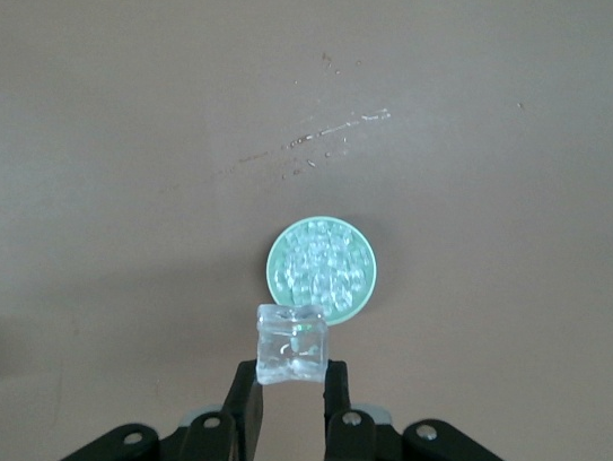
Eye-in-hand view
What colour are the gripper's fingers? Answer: Black
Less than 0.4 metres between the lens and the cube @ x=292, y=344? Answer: Yes
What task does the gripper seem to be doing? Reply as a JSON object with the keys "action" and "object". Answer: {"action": "picking up or placing", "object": "clear ice-like cube"}
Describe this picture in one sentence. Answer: A black two-fingered gripper is at a clear, ice-like cube beside a round, pale green container filled with small clear pieces, on a plain grey-beige surface.
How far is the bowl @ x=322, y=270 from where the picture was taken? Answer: 0.545 metres
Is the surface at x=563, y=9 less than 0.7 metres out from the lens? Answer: Yes
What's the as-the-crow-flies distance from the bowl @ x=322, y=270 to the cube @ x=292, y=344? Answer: 0.372 metres
